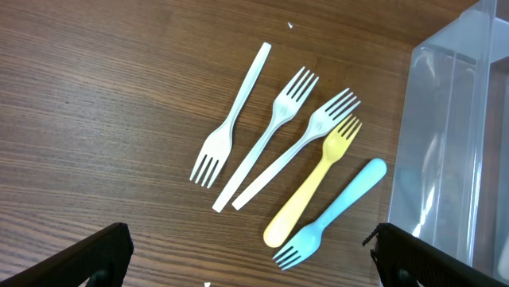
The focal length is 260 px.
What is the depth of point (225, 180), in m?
0.26
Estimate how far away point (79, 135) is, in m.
0.24
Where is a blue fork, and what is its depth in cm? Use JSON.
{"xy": [303, 244], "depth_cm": 24.8}
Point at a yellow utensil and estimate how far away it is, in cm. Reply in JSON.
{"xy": [342, 135], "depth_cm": 28.2}
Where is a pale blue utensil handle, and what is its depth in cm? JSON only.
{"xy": [374, 171], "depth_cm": 27.7}
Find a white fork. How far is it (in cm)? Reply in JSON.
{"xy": [290, 99], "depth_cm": 27.5}
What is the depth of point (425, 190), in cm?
25.3
